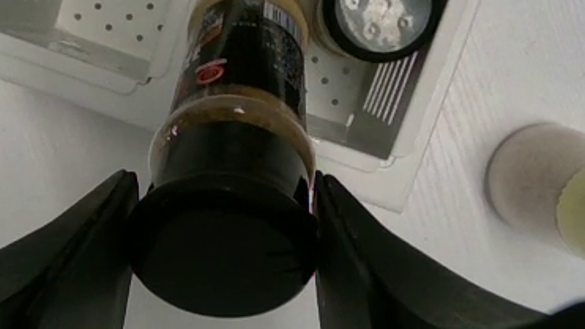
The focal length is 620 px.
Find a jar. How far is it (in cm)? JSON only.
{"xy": [223, 227], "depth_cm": 12.3}
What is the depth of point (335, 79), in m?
0.33
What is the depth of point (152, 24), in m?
0.33
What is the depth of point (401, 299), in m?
0.07
